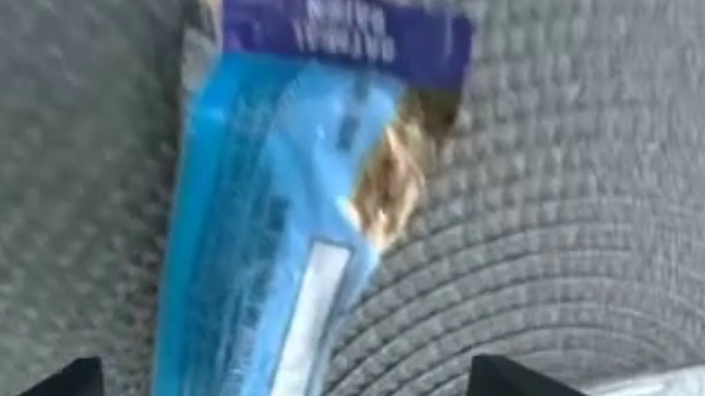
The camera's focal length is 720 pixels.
[request] i need the depth for the bright blue granola bar at column 288, row 210
A rough figure will do.
[reply] ~107 mm
[request] What distance is the surface at column 172, row 156 from the camera at? A rough figure will do.
[reply] ~112 mm
[request] At what distance from the camera does the surface at column 445, row 159 appear? A rough figure will do.
[reply] ~128 mm
[request] The surface at column 359, row 310 — depth? A rough figure will do.
[reply] ~135 mm
[request] Which sits further from the lens, the surface at column 328, row 170 or the surface at column 497, row 319?
[reply] The surface at column 497, row 319
[request] Give me the depth of the surface at column 296, row 305. A rough figure will do.
[reply] ~113 mm
[request] So how far away from us is the surface at column 301, row 243 in this picture? A rough figure will do.
[reply] ~109 mm
[request] How far is the surface at column 301, row 243 from the bright blue granola bar at column 288, row 210? A rough figure will do.
[reply] ~6 mm
